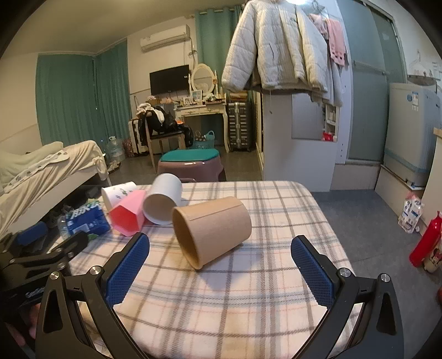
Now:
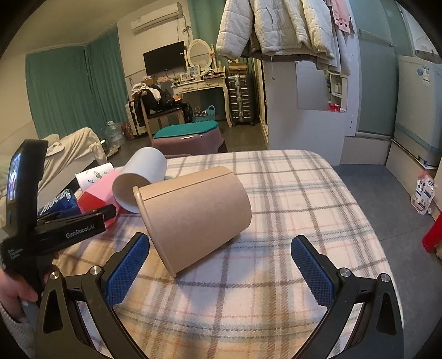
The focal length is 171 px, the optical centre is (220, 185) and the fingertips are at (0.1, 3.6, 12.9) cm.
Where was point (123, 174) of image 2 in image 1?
[154, 194]
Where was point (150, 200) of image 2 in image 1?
[195, 221]
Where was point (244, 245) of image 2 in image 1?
[243, 247]
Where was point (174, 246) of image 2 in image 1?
[206, 249]
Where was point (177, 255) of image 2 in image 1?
[206, 254]
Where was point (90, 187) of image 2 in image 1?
[121, 202]
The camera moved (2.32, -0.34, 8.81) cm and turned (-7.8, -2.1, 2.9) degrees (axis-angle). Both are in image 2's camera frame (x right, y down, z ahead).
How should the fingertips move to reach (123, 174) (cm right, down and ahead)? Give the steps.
Match in image 1: (154, 194)
Lens distortion: too large to triangulate
Estimated depth: about 19.7 cm
Right of the camera: about -12.7 cm
Down from the camera: about -1.4 cm
From the fingertips = (right, down, depth) - fingertips = (-12.7, -1.4, 19.7) - (0.1, 3.6, 12.9) = (-12.8, -5.0, 6.8) cm
Between the fingers? no
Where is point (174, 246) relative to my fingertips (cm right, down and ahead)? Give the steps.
Match in image 1: (206, 249)
Lens distortion: small
Without the rotation = (206, 249) rotated by (7.8, 2.1, -2.9) degrees = (215, 224)
Parallax in x = 215 - 174 = 41 px
Pixels from centre = 215 - 220 = -5 px
Depth = (focal length * move right - pixels from centre * move ahead) / parallax = (171 * 2.32 - (-5) * 8.81) / 41 = (396.72 - (-44.05)) / 41 = 440.77 / 41 = 10.8 cm
Right of the camera: about -3.2 cm
Down from the camera: about 4.2 cm
From the fingertips = (right, down, depth) - fingertips = (-3.2, 4.2, 10.8) - (0.1, 3.6, 12.9) = (-3.3, 0.6, -2.1) cm
Between the fingers? maybe
